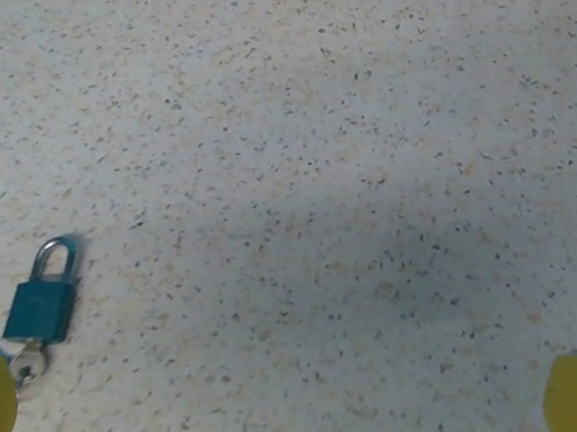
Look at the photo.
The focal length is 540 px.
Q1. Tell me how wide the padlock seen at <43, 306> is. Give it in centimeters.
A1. 2.4 cm.

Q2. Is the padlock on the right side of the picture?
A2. No, it's on the left.

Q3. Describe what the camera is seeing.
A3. A teal padlock with a key at its bottom end lies on a pale, speckled surface. Most of the surface is empty, and yellow gripper tips show at the two lower corners.

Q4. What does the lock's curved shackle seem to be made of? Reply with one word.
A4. Metal

